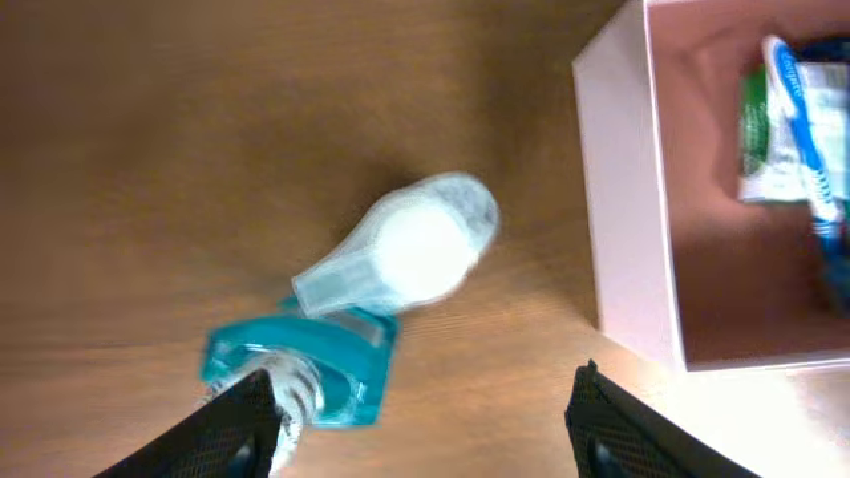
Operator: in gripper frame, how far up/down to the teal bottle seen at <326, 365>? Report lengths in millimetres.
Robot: You'd move 45mm down.
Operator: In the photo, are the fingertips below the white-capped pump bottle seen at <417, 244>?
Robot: Yes.
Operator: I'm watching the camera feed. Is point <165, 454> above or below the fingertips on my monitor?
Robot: Point <165, 454> appears below the fingertips in the 2D image.
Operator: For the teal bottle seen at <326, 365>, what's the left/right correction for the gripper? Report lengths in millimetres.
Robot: 38mm left, approximately.
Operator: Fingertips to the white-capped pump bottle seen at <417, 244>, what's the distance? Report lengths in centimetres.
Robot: About 5.0cm straight-line.
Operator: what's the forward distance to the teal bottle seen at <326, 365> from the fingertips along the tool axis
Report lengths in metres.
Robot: 0.058m ahead.
